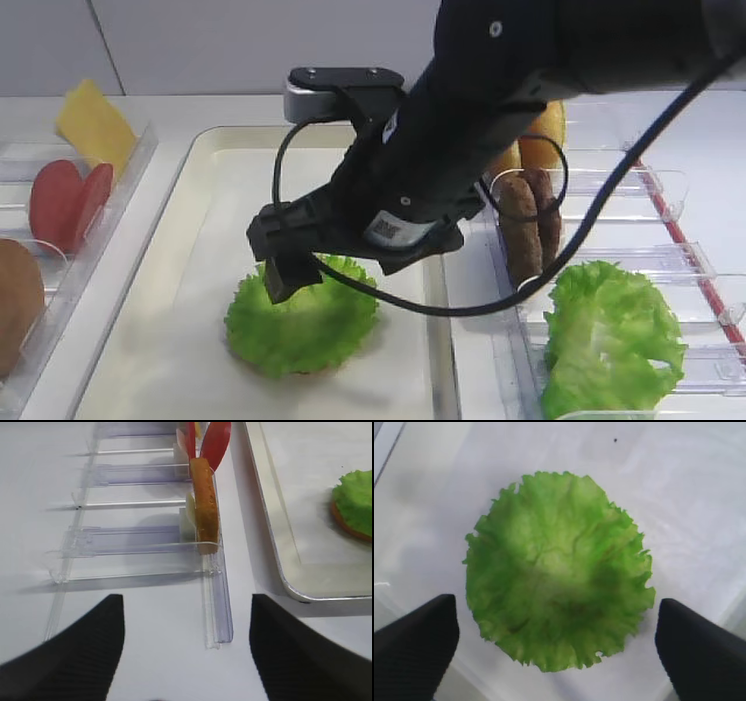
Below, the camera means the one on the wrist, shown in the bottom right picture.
In the approach direction, what's the distance between the fingertips and the lettuce at x=558, y=568? 0.048 m
Left/right offset of the lettuce at x=558, y=568 with respect to the end effector? Left by 0.001 m
